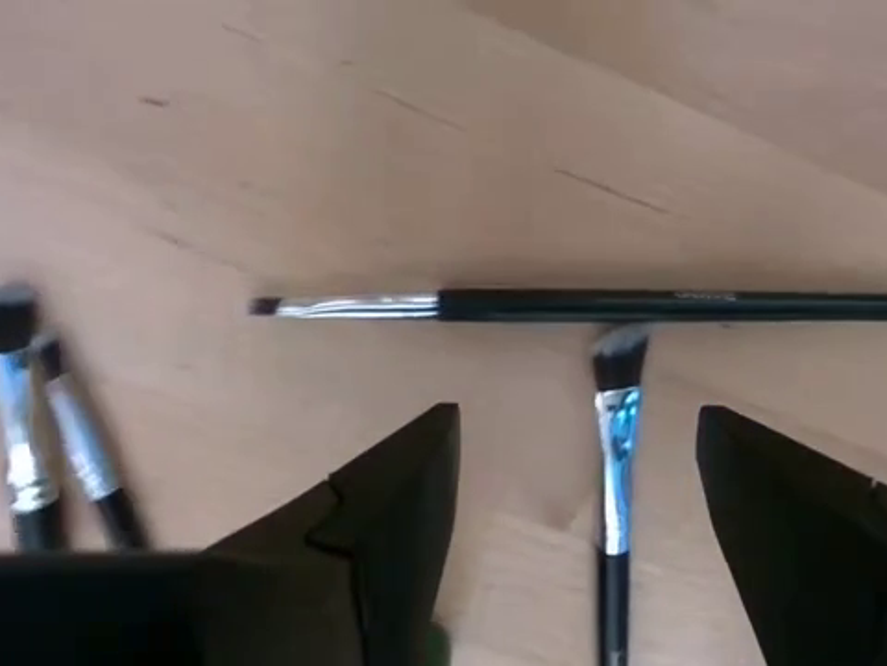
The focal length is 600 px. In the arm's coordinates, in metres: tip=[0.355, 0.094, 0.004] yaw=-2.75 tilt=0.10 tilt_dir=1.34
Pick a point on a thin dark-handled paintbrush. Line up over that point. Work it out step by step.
Thin dark-handled paintbrush: at (614, 470)
Where the gripper would land: (585, 385)
Offset right in the image ≈ 0.007 m
Offset up in the image ≈ -0.020 m
Image right, in the arm's axes = (cos(yaw), sin(yaw)) = (cos(-2.75), sin(-2.75)) = (-0.924, -0.382)
Image up, in the arm's axes = (-sin(yaw), cos(yaw)) = (0.382, -0.924)
Move = offset right * image right + offset up * image up = 0.007 * (-0.924, -0.382) + (-0.020) * (0.382, -0.924) = (-0.014, 0.016) m
New position = tip + move = (0.355, 0.094) + (-0.014, 0.016) = (0.341, 0.110) m
Distance to move = sqrt((-0.014)^2 + 0.016^2) = 0.021 m
Lined up before the move (within 0.02 m)? 0.021 >= 0.02, so no
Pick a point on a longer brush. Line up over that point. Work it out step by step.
Longer brush: at (682, 304)
Where the gripper would land: (585, 385)
Offset right in the image ≈ 0.017 m
Offset up in the image ≈ 0.019 m
Image right, in the arm's axes = (cos(yaw), sin(yaw)) = (cos(-2.75), sin(-2.75)) = (-0.924, -0.382)
Image up, in the arm's axes = (-sin(yaw), cos(yaw)) = (0.382, -0.924)
Move = offset right * image right + offset up * image up = 0.017 * (-0.924, -0.382) + 0.019 * (0.382, -0.924) = (-0.008, -0.024) m
New position = tip + move = (0.355, 0.094) + (-0.008, -0.024) = (0.347, 0.070) m
Distance to move = sqrt((-0.008)^2 + (-0.024)^2) = 0.025 m
Lined up before the move (within 0.02 m)? 0.025 >= 0.02, so no
